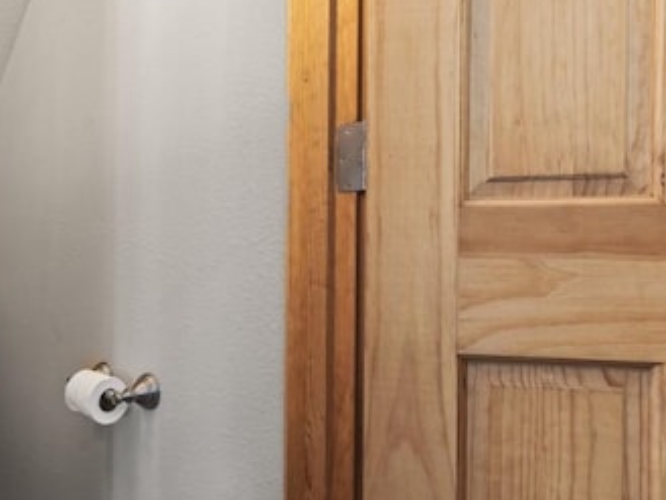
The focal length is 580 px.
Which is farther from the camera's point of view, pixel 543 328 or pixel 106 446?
pixel 106 446

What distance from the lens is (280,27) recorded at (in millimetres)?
883

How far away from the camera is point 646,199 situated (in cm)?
64

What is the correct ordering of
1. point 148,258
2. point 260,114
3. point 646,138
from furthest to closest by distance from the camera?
point 148,258
point 260,114
point 646,138

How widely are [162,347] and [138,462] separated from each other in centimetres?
26

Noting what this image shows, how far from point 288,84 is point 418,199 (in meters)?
0.28

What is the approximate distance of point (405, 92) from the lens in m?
0.72

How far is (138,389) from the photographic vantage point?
1.05m

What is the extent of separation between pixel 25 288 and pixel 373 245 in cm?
118

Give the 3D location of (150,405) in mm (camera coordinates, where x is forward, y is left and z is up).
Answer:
(1047, 350, -299)

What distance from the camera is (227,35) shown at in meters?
0.96

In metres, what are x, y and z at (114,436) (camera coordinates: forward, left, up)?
(1.15, 0.47, -0.40)

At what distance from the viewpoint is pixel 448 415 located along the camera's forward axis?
0.68m

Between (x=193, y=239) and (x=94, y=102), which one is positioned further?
(x=94, y=102)

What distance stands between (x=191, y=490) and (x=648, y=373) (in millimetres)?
723

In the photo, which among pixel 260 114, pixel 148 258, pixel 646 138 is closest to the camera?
pixel 646 138

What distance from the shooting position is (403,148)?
72 cm

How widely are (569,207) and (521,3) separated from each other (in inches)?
9.1

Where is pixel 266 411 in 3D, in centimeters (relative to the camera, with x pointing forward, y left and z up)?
(88, 11, -25)

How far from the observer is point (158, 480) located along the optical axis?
103 centimetres

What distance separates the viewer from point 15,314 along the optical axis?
1.53 metres

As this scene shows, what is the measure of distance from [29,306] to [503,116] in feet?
4.30
